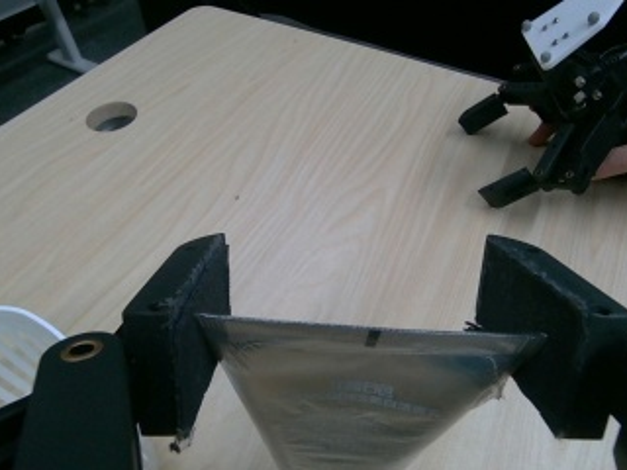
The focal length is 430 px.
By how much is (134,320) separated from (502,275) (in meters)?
0.076

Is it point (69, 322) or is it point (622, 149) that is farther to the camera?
point (622, 149)

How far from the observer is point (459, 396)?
0.253 ft

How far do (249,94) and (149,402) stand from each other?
0.423 meters

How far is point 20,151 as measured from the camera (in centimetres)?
39.6

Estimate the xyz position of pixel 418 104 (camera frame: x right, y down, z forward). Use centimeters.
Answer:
(11.0, -13.7, 44.5)

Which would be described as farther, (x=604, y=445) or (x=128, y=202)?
(x=128, y=202)

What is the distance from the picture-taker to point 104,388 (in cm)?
5.8

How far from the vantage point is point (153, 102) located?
0.445 meters

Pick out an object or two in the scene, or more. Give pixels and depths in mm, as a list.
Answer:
- packet (363, 402): 79 mm

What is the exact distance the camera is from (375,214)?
350 millimetres

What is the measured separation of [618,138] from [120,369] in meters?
0.363

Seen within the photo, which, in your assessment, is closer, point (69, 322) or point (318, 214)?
point (69, 322)

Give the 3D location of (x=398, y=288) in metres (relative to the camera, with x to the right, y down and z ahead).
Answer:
(0.061, 0.039, 0.306)

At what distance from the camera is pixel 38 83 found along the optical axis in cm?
163.3

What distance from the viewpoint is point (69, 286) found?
0.306m

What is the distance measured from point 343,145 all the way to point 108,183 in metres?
0.213

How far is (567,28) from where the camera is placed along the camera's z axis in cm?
28.5
